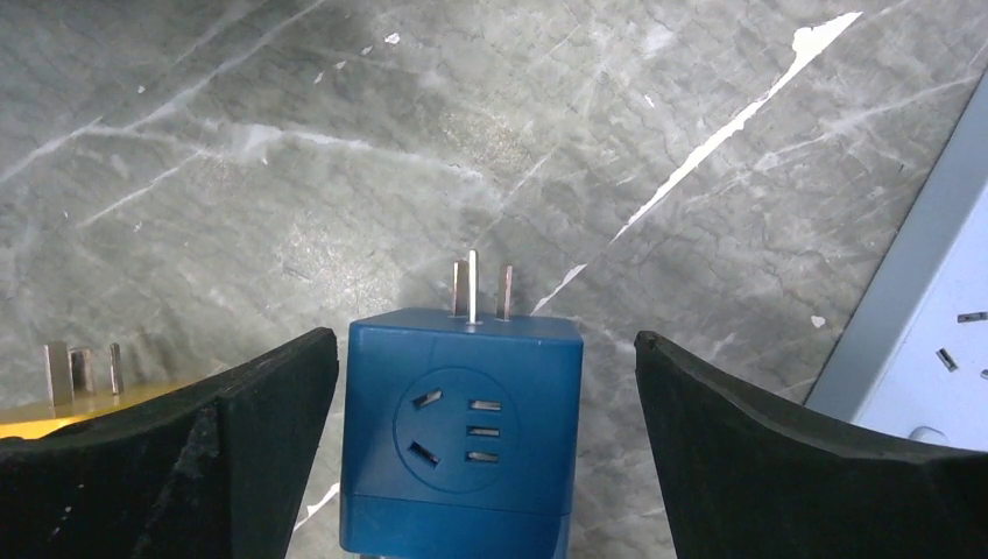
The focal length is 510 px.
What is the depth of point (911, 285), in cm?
14.8
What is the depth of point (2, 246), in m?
0.20
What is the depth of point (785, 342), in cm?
17.4
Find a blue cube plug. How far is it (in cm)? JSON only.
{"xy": [461, 412], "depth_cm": 12.3}
